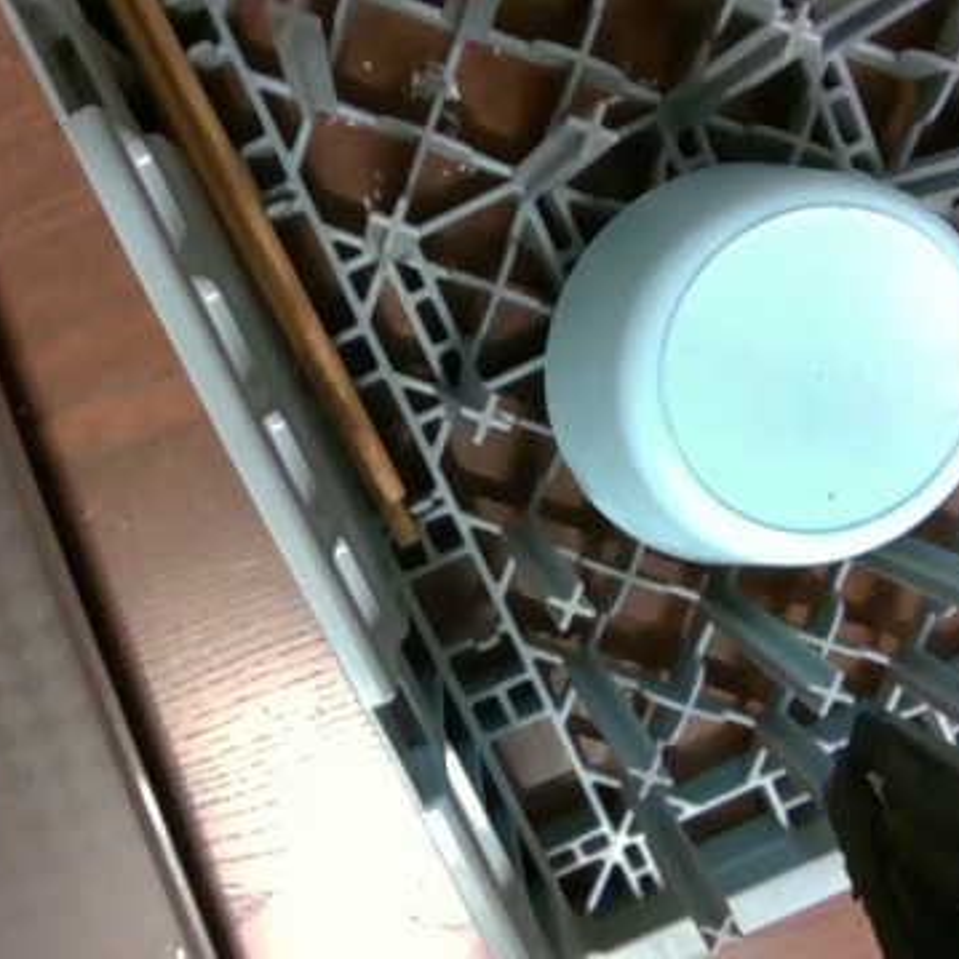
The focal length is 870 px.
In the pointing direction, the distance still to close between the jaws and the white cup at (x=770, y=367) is 0.133 m.
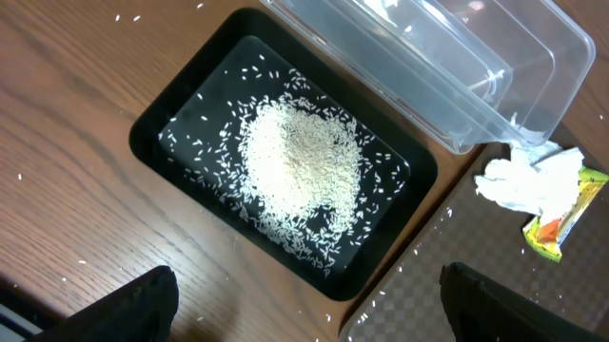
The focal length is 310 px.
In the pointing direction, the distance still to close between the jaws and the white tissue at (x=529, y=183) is 0.255 m.
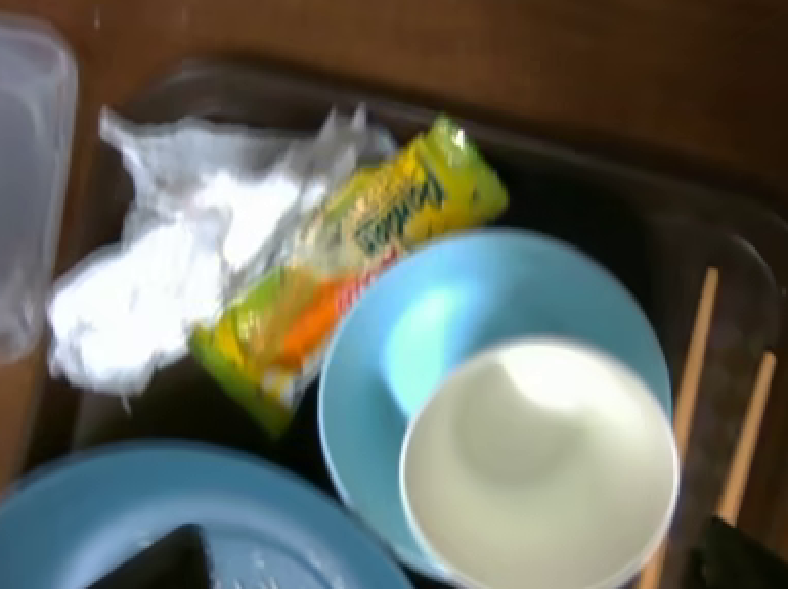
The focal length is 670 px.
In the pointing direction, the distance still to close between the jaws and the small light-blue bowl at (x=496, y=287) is 0.150 m.
